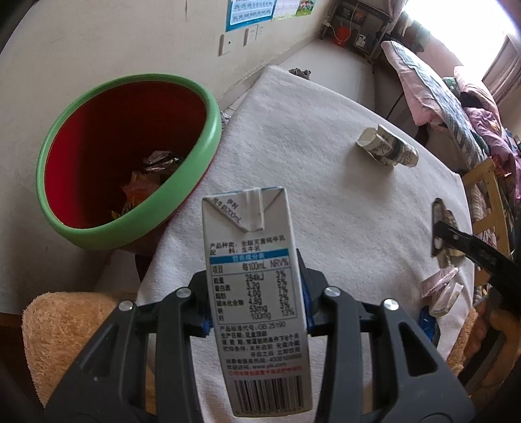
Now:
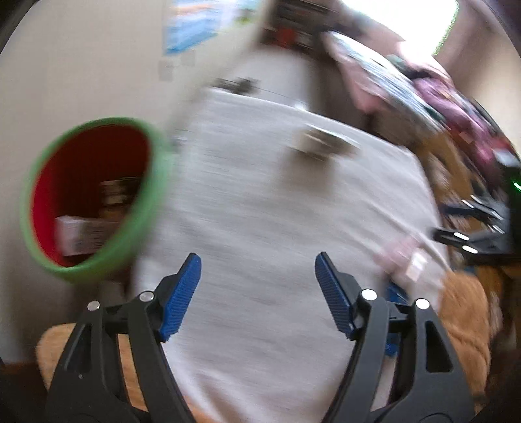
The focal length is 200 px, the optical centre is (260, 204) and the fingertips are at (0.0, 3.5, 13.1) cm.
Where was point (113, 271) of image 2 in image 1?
[134, 240]
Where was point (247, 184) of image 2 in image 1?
[302, 170]
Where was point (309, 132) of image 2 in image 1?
[373, 129]
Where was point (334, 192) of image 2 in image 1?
[389, 199]
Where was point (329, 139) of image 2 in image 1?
[391, 140]
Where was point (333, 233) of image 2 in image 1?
[383, 245]
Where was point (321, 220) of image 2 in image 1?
[373, 227]
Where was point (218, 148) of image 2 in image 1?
[274, 126]
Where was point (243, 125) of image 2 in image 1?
[303, 107]
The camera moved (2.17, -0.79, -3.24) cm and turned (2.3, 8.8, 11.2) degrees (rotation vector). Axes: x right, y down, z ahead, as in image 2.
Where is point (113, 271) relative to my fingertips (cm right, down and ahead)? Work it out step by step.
Same point in image 1: (134, 240)
Lens distortion: too large to triangulate
Depth by eye ≈ 15.4 cm
Right of the camera ≈ -14.8 cm
Down from the camera ≈ 6.7 cm
From the fingertips = (right, down, depth) - fingertips = (-14.8, 6.7, 15.4) - (0.0, 3.5, 13.1) = (-14.8, 3.2, 2.3) cm
Would closing now pinch that exact spot? no
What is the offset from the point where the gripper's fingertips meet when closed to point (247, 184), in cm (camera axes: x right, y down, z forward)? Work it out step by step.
Same point in image 1: (302, 170)
Lens distortion: small
With the camera's turn undone = (302, 170) rotated by (-2.3, -8.8, -11.2) degrees = (264, 174)
Parallax in x = 264 - 247 = 17 px
Pixels from centre = 264 - 260 = 4 px
Depth = (focal length * move right - pixels from centre * move ahead) / parallax = (200 * 2.17 - 4 * (-3.24)) / 17 = (434 - (-12.96)) / 17 = 446.96 / 17 = 26.3 cm
Right of the camera ≈ -1.6 cm
Down from the camera ≈ -2.8 cm
From the fingertips = (right, down, depth) - fingertips = (-1.6, -2.8, 26.3) - (0.0, 3.5, 13.1) = (-1.6, -6.3, 13.2) cm
Would closing now pinch that exact spot? no
